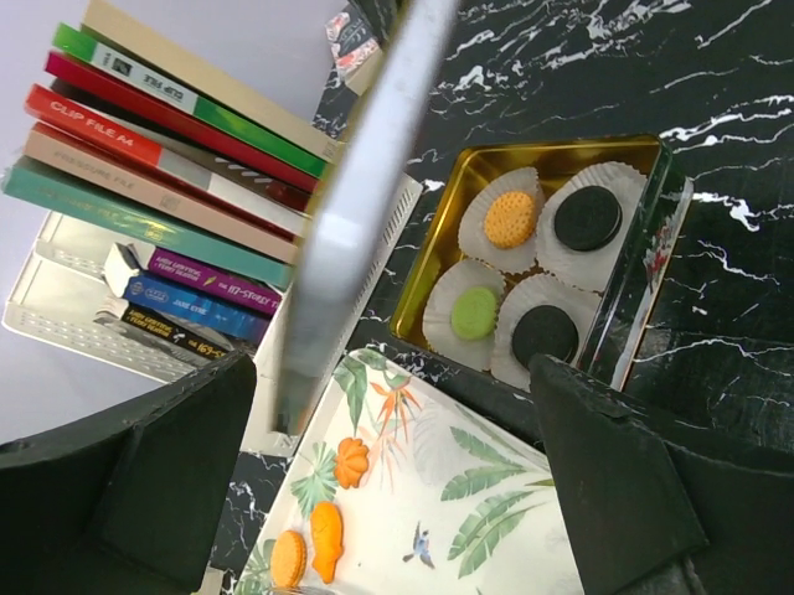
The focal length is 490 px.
Would the NumPy slice img[:, img.shape[1] // 2:] include the part of the gold tin at x=558, y=161?
Yes.
For someone standing in front of the camera and facing it, is the gold tin at x=558, y=161 to their left or right?
Left.
